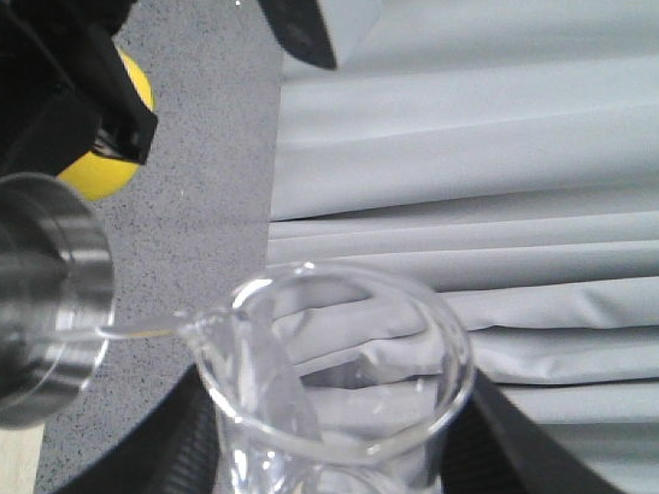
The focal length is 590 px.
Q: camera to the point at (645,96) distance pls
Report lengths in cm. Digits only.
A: 65.9
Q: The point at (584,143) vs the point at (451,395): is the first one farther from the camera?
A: Yes.
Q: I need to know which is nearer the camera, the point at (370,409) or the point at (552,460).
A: point at (552,460)
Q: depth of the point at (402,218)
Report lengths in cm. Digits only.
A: 68.2
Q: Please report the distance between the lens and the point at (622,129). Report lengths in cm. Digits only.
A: 61.0
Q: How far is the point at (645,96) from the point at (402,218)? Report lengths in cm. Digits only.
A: 30.0
